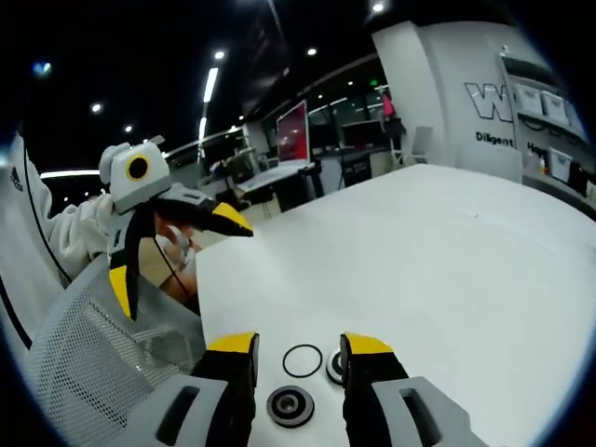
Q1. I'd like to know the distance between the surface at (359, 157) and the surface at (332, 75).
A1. Roughly 214 centimetres

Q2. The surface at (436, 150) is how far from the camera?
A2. Roughly 164 centimetres

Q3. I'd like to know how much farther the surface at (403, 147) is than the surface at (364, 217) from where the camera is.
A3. Roughly 156 centimetres

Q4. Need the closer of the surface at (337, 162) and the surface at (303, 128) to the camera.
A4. The surface at (303, 128)

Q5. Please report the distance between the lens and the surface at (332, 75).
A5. Roughly 269 centimetres

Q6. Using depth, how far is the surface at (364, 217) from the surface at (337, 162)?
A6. Roughly 174 centimetres

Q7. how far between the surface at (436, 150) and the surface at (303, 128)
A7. Roughly 188 centimetres

